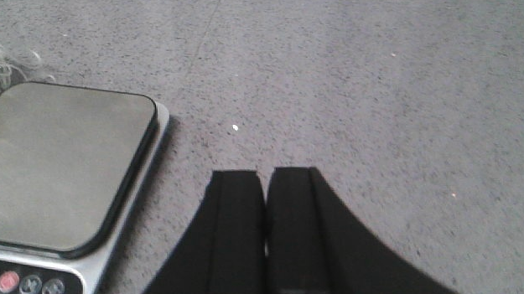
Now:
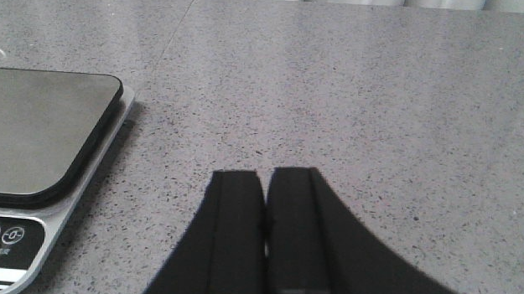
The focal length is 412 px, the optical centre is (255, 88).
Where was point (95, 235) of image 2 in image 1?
[130, 281]
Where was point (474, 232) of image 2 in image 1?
out of view
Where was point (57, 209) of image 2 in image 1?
[94, 260]
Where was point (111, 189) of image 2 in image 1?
[146, 226]
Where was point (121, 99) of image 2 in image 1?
[156, 121]
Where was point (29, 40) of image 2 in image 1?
[63, 29]
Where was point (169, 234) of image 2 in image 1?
hidden
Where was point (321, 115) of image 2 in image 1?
[361, 141]
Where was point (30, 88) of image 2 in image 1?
[65, 110]
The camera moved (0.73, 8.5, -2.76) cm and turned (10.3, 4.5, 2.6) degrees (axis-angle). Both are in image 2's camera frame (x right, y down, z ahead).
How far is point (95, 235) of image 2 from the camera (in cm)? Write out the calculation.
In image 1: (130, 281)
Lens distortion: small
Corrected for the turn = (130, 281) rotated by (-10.3, -4.5, -2.6) degrees = (89, 396)
Disparity in y = 396 − 235 = 161 px
Pixels from centre = 396 − 88 = 308 px
Depth = (focal length × move down − pixels from centre × move ahead) / disparity = (412 × 8.5 − 308 × (-2.76)) / 161 = (3502 − (-850.08)) / 161 = 4352.08 / 161 = 27.0 cm
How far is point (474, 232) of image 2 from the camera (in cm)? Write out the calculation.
In image 1: out of view, so can't triangulate
Depth by eye ≈ 28.3 cm
